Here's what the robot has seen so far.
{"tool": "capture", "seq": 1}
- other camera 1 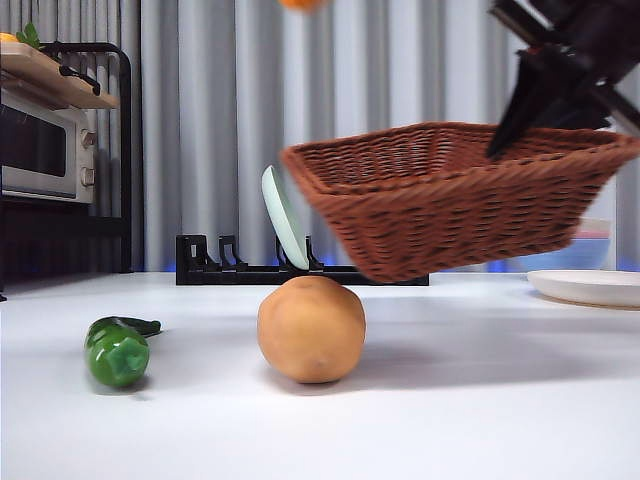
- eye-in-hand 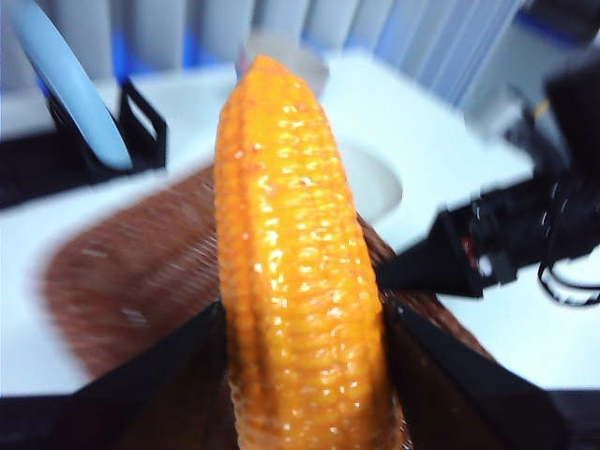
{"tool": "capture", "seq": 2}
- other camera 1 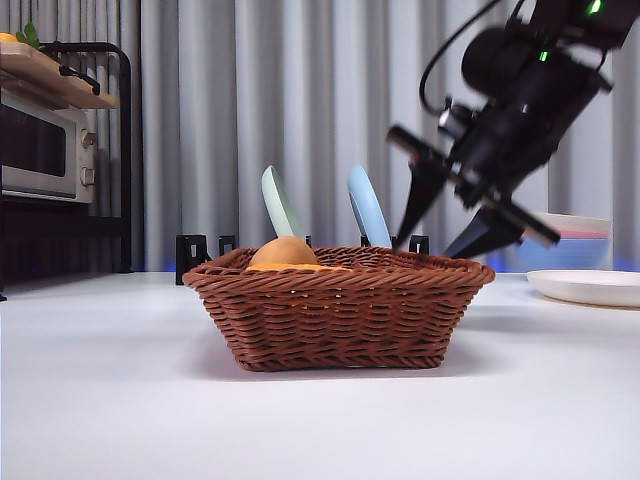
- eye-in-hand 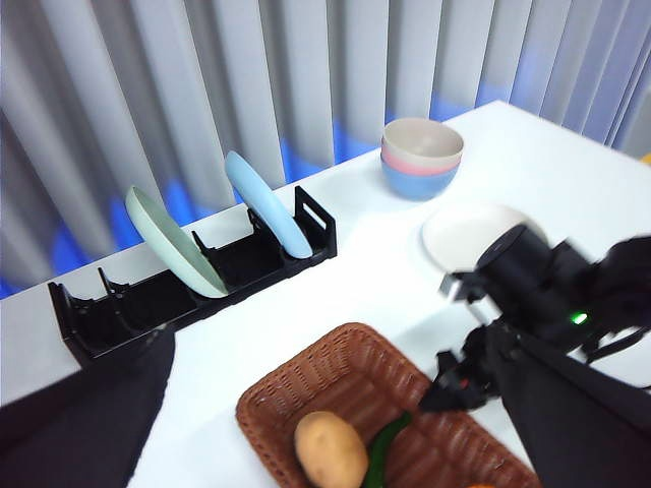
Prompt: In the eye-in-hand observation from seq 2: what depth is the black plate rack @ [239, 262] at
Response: 74.3 centimetres.

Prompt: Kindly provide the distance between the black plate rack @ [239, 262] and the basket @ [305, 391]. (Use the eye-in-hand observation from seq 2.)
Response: 25.7 centimetres.

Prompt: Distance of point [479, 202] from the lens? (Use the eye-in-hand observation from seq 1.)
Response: 27.4 centimetres.

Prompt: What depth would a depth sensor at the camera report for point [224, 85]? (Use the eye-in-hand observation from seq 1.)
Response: 80.3 centimetres.

